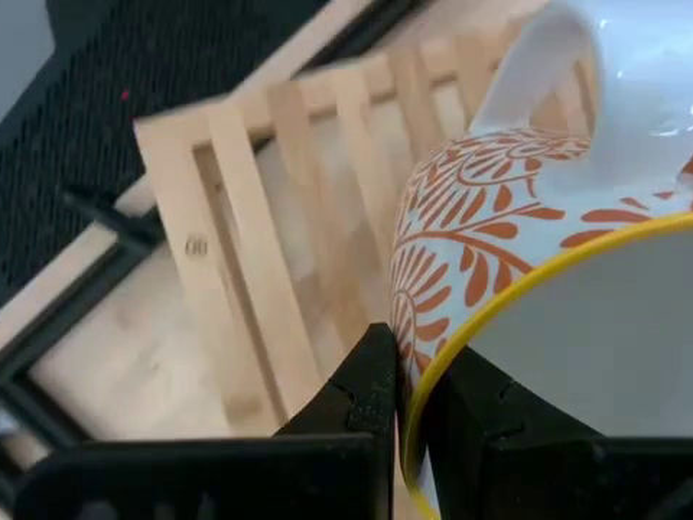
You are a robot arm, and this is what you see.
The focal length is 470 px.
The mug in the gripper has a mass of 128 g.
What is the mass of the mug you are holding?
The mug has a mass of 128 g.
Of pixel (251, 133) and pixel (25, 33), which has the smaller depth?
pixel (251, 133)
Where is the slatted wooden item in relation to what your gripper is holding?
The slatted wooden item is below and behind the mug held in your gripper.
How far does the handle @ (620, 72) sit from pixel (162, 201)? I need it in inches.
7.2 in
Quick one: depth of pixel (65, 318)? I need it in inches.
13.5 in
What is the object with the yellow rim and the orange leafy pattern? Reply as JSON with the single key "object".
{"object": "mug"}
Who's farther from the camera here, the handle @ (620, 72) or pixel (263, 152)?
pixel (263, 152)
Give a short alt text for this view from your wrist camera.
Gripper holding a patterned mug above a wooden rack
